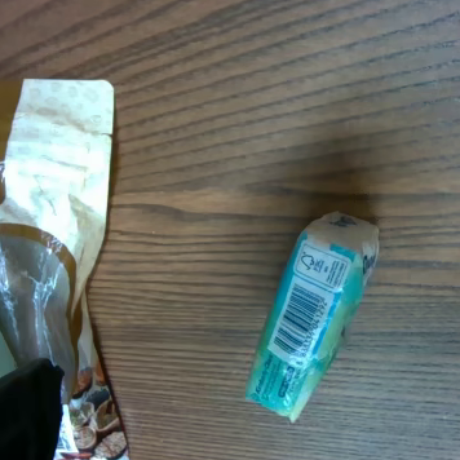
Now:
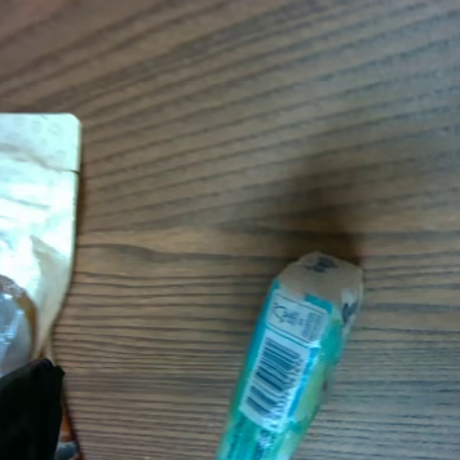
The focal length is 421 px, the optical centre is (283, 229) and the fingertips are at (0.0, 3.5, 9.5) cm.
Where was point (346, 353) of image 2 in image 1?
[362, 305]
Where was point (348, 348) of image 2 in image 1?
[363, 301]
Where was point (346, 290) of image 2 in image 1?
[366, 243]
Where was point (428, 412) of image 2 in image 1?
[436, 361]
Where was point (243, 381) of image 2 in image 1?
[272, 323]
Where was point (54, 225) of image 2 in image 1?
[91, 185]
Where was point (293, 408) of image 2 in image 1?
[317, 347]
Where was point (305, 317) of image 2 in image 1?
[330, 265]
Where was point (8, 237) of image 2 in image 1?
[49, 195]
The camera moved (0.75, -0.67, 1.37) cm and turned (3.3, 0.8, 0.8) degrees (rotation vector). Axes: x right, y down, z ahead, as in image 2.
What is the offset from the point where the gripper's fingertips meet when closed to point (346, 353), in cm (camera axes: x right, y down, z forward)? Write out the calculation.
Same point in image 1: (362, 305)
Lens distortion: small
Without the rotation = (362, 305) rotated by (-3.3, -0.8, -0.8) degrees = (358, 329)
Shift in y = 329 − 353 = -24 px
Pixels from centre = 329 − 229 = 100 px
Depth = (focal length × move down − pixels from centre × move ahead) ÷ shift = (421 × (-0.67) − 100 × 1.37) ÷ (-24) = (-282.07 − 137) ÷ (-24) = -419.07 ÷ (-24) = 17.5 cm
Right of the camera = (x − centre x) × depth ÷ focal length = (346 − 283) × 17.5 ÷ 421 = 2.6 cm
Down from the camera = (y − centre y) × depth ÷ focal length = (353 − 229) × 17.5 ÷ 421 = 5.2 cm
From the fingertips = (right, down, depth) − fingertips = (2.6, 5.2, 17.5) − (0.0, 3.5, 9.5) = (2.6, 1.7, 8.0) cm
If I closed now, would that point be between the fingertips? no
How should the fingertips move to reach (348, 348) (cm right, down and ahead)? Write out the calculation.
Same point in image 1: (363, 301)
Lens distortion: small
Without the rotation = (363, 301) rotated by (-3.3, -0.8, -0.8) degrees = (359, 325)
Shift in y = 325 − 348 = -23 px
Pixels from centre = 325 − 229 = 96 px
Depth = (focal length × move down − pixels from centre × move ahead) ÷ shift = (421 × (-0.67) − 96 × 1.37) ÷ (-23) = (-282.07 − 131.52) ÷ (-23) = -413.59 ÷ (-23) = 18.0 cm
Right of the camera = (x − centre x) × depth ÷ focal length = (348 − 283) × 18.0 ÷ 421 = 2.8 cm
Down from the camera = (y − centre y) × depth ÷ focal length = (348 − 229) × 18.0 ÷ 421 = 5.1 cm
From the fingertips = (right, down, depth) − fingertips = (2.8, 5.1, 18.0) − (0.0, 3.5, 9.5) = (2.8, 1.6, 8.5) cm
If I closed now, would that point be between the fingertips? no
